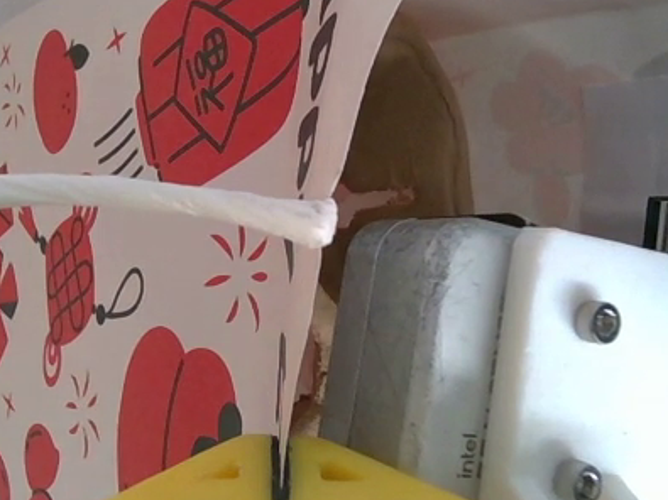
Prompt: Would you say the paper bag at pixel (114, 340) is left or right of the gripper?
Response: Left.

Prompt: Given the gripper's current pointing direction, how far ahead of the fingertips is the paper bag?
Response: 2.4 inches.

